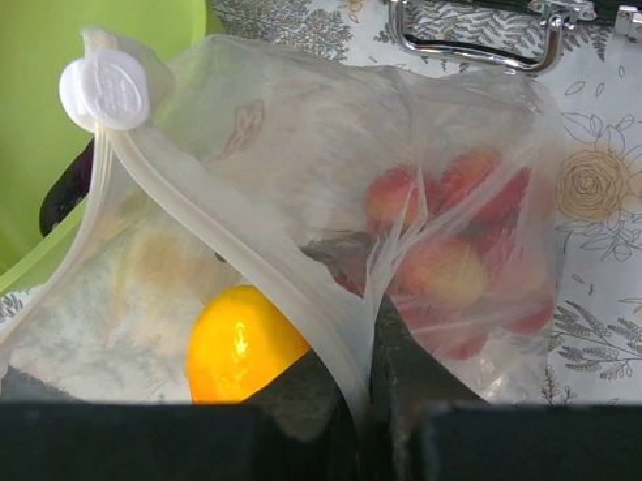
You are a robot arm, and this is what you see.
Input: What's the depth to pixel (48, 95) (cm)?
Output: It's 46.5cm away.
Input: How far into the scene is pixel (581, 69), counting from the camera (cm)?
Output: About 31.2cm from the camera.
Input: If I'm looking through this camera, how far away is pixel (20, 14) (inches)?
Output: Around 19.2in.
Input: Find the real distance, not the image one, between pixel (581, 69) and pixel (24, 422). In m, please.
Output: Looks like 0.341m.
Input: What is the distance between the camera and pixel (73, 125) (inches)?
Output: The camera is 17.8in from pixel (73, 125).
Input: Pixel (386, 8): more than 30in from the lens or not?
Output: No
